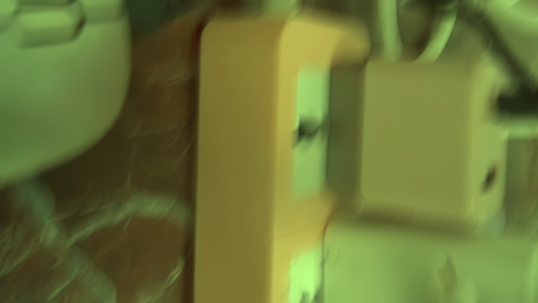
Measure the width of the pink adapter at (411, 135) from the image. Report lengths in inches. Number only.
1.9
